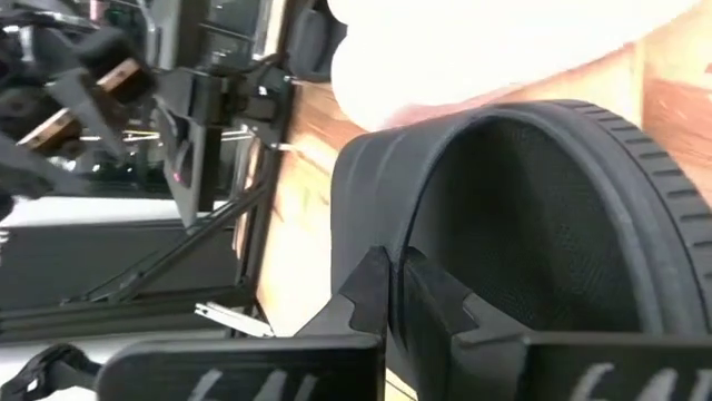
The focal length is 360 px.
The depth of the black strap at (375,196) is 12.5 centimetres.
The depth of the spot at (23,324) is 51.4 centimetres.
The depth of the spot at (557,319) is 11.5 centimetres.
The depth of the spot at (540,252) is 11.9 centimetres.
